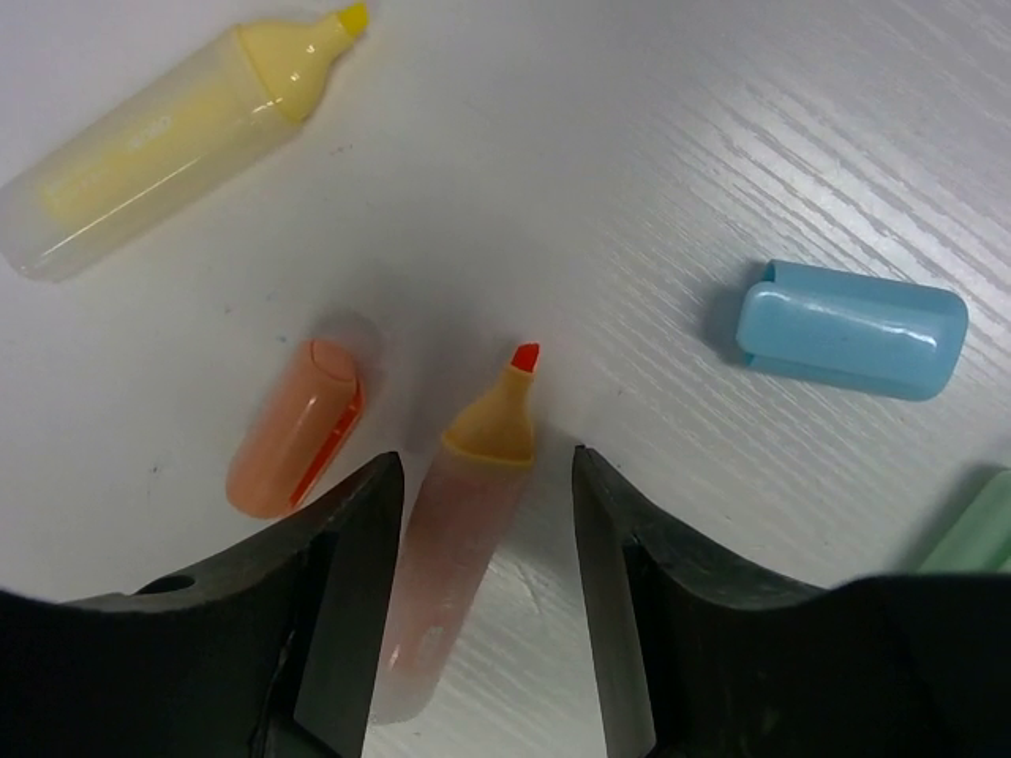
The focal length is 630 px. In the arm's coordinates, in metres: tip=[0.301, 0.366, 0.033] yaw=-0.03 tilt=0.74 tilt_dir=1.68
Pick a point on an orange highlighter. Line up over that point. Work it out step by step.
Orange highlighter: pixel (471, 488)
Where the gripper would land: (486, 464)
Offset right in the picture ≈ -0.001 m
Offset up in the picture ≈ -0.002 m
Picture right, in the arm's axes = (cos(yaw), sin(yaw)) = (cos(-0.03), sin(-0.03)) = (1.000, -0.030)
Picture up, in the arm's axes = (-sin(yaw), cos(yaw)) = (0.030, 1.000)
Move = offset right * picture right + offset up * picture up = -0.001 * (1.000, -0.030) + (-0.002) * (0.030, 1.000) = (-0.001, -0.002) m
New position = tip + move = (0.301, 0.366) + (-0.001, -0.002) = (0.300, 0.364) m
Distance to move = sqrt((-0.001)^2 + (-0.002)^2) = 0.002 m
Lined up to begin with (within 0.02 m)? 0.002 < 0.02, so yes
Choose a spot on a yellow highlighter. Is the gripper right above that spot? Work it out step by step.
Yellow highlighter: pixel (244, 93)
Where the gripper would land: (486, 464)
Offset right in the picture ≈ -0.047 m
Offset up in the picture ≈ 0.083 m
Picture right, in the arm's axes = (cos(yaw), sin(yaw)) = (cos(-0.03), sin(-0.03)) = (1.000, -0.030)
Picture up, in the arm's axes = (-sin(yaw), cos(yaw)) = (0.030, 1.000)
Move = offset right * picture right + offset up * picture up = -0.047 * (1.000, -0.030) + 0.083 * (0.030, 1.000) = (-0.045, 0.084) m
New position = tip + move = (0.301, 0.366) + (-0.045, 0.084) = (0.256, 0.450) m
Distance to move = sqrt((-0.045)^2 + 0.084^2) = 0.095 m
Lined up (within 0.02 m)? 0.095 >= 0.02, so no
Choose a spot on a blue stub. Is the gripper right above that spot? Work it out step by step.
Blue stub: pixel (858, 332)
Where the gripper would land: (486, 464)
Offset right in the picture ≈ 0.077 m
Offset up in the picture ≈ 0.032 m
Picture right, in the arm's axes = (cos(yaw), sin(yaw)) = (cos(-0.03), sin(-0.03)) = (1.000, -0.030)
Picture up, in the arm's axes = (-sin(yaw), cos(yaw)) = (0.030, 1.000)
Move = offset right * picture right + offset up * picture up = 0.077 * (1.000, -0.030) + 0.032 * (0.030, 1.000) = (0.078, 0.030) m
New position = tip + move = (0.301, 0.366) + (0.078, 0.030) = (0.379, 0.396) m
Distance to move = sqrt(0.078^2 + 0.030^2) = 0.084 m
Lined up (within 0.02 m)? 0.084 >= 0.02, so no
